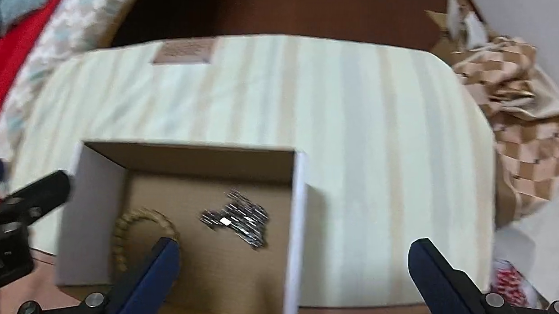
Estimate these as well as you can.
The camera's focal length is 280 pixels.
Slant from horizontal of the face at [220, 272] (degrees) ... 0
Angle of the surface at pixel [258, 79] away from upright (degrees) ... 89
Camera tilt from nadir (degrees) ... 21
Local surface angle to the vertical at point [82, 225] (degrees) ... 1
